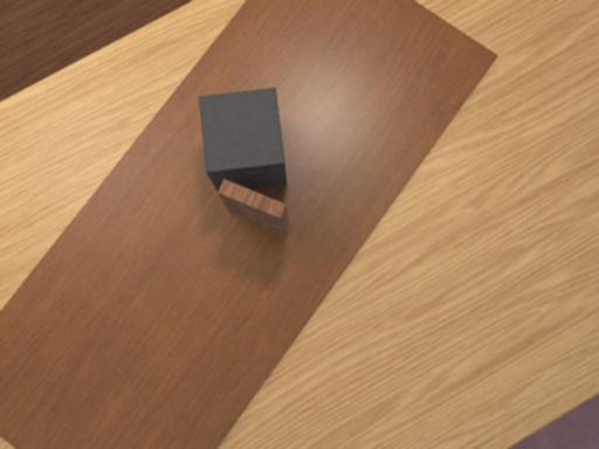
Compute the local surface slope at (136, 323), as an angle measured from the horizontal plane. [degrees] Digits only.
0
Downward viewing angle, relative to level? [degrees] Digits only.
81
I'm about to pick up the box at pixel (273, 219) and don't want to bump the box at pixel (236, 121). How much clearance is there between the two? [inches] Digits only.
0.5
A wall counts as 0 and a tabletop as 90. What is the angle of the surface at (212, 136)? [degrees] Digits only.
90
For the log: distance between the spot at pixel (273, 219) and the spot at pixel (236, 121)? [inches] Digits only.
4.2
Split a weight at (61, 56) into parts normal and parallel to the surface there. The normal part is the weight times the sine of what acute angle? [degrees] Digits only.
0
